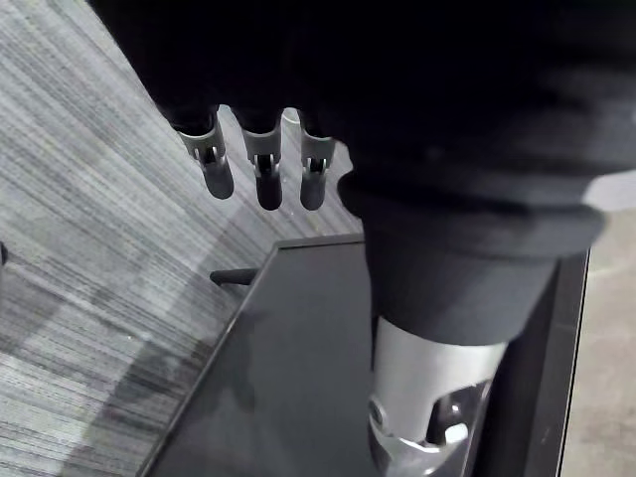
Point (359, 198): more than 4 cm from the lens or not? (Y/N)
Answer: Y.
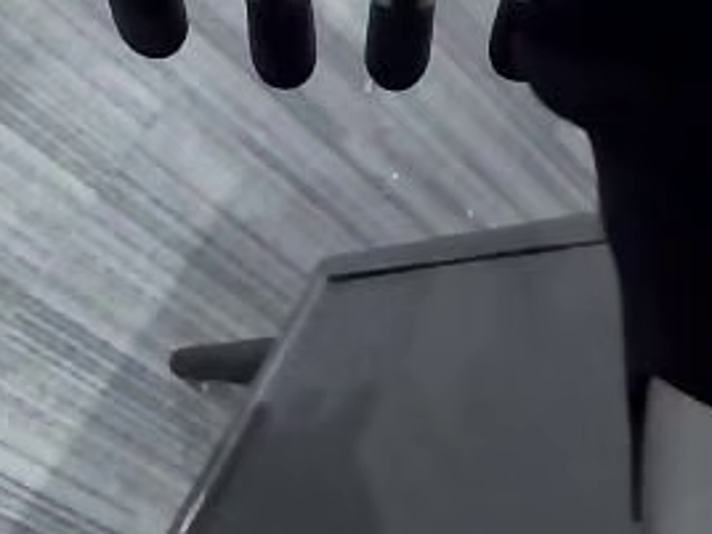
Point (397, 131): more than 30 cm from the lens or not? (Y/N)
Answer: Y.
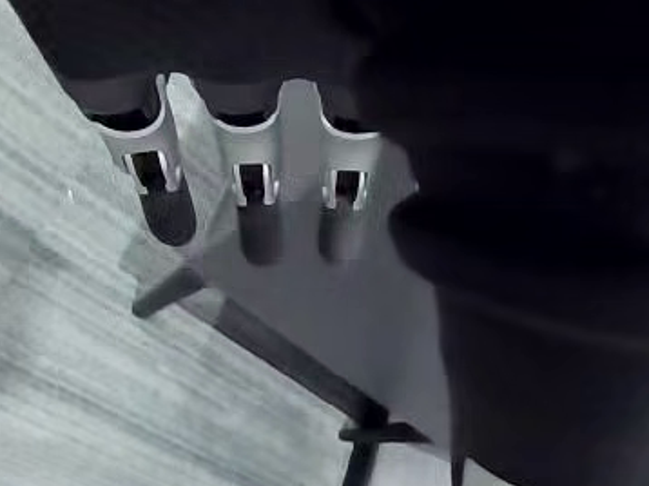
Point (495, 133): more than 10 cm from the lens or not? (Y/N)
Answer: N.
